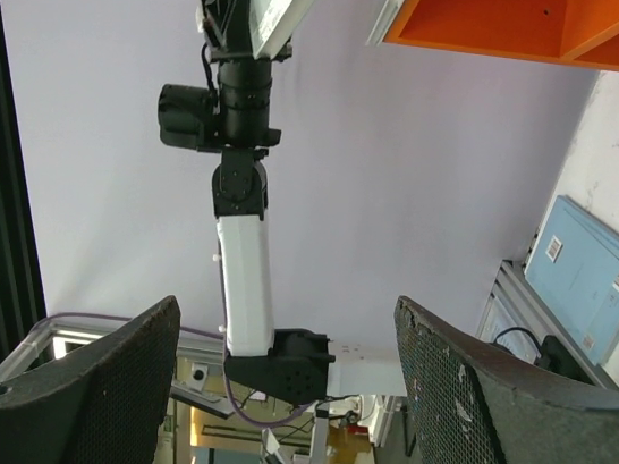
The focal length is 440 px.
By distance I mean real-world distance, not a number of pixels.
distance point (157, 273) to point (571, 226) = 73.5 cm.
est. distance point (42, 36) to point (117, 131) = 18.1 cm.
range to point (339, 319) = 92.7 cm.
3D distance between point (286, 364) and point (339, 319) = 40.4 cm.
depth at point (37, 300) = 276.8 cm.
point (42, 36) camera depth = 70.1 cm.
